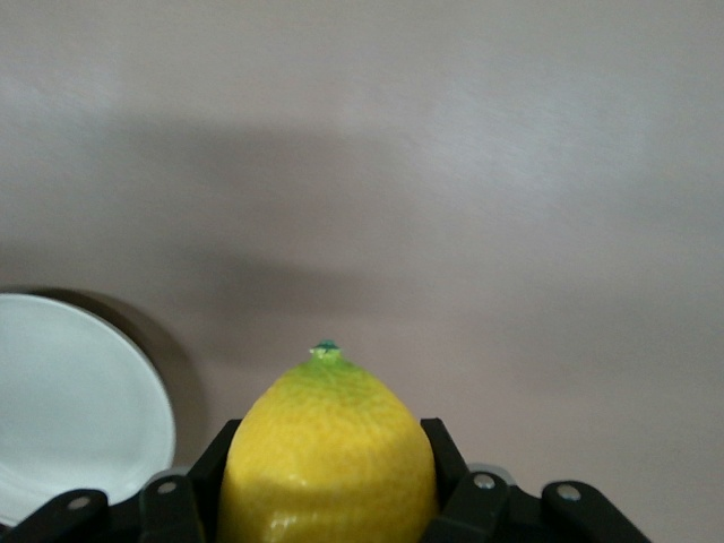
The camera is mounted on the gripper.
The camera is separated from the lemon seen at (327, 453) by 10.0 cm.
The camera depth at the point at (389, 251) is 30.0 cm.
The distance separating the point at (389, 251) and the lemon seen at (327, 453) is roughly 21.0 cm.
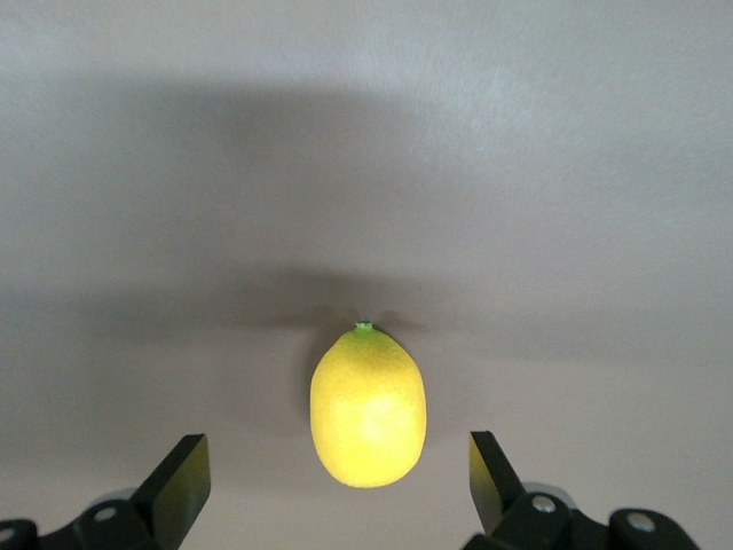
The camera is separated from the lemon seen at (369, 406) by 20.1 cm.
The camera depth at the point at (112, 500) is 10.7 cm.
The distance separating the point at (199, 183) and the lemon seen at (369, 406) is roughly 13.6 cm.
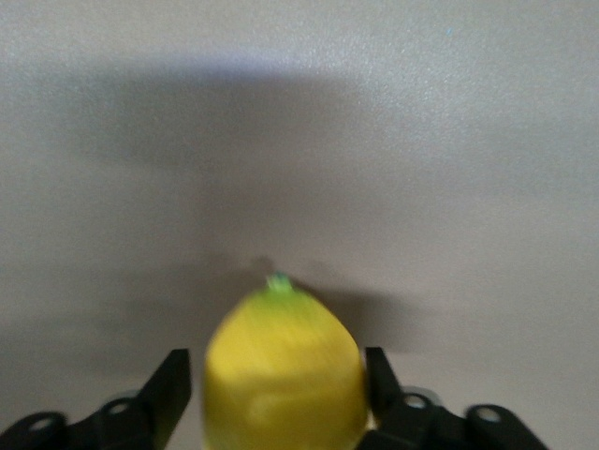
The camera is separated from the lemon seen at (281, 370) by 11.9 cm.
The camera depth at the point at (118, 324) is 15.6 cm.
The distance separating the lemon seen at (281, 370) and the point at (562, 268) is roughly 12.3 cm.
